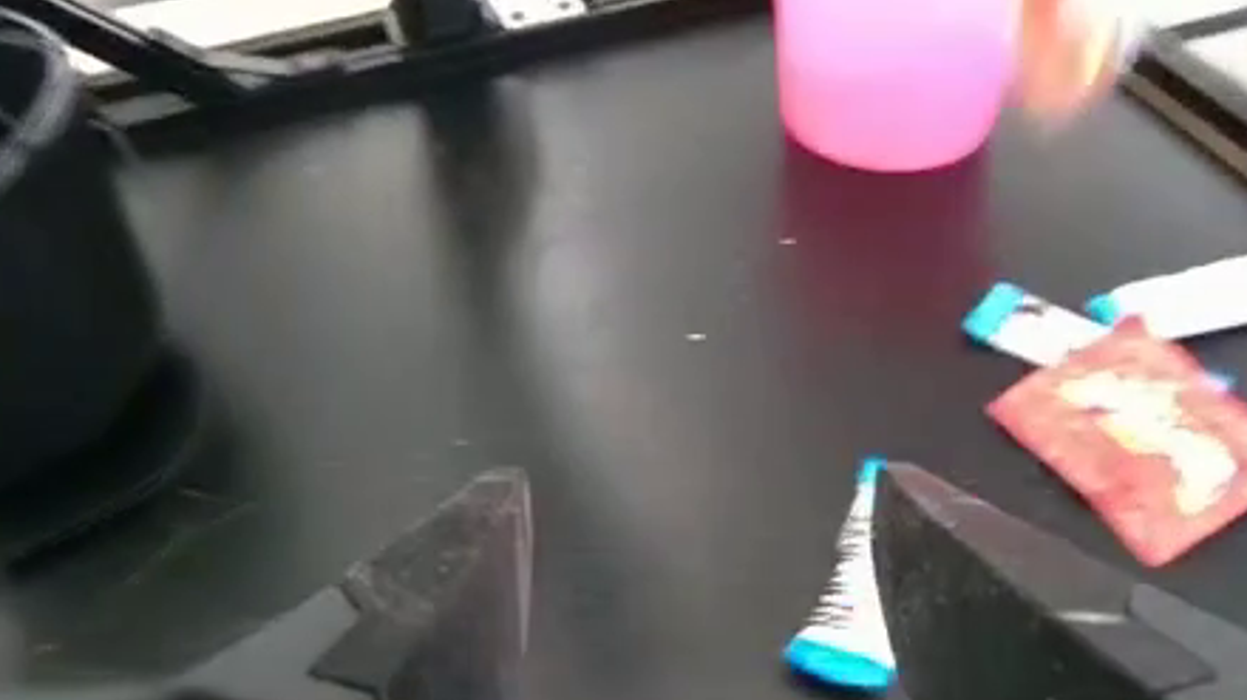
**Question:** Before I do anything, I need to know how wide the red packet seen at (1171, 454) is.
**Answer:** about 3.2 inches

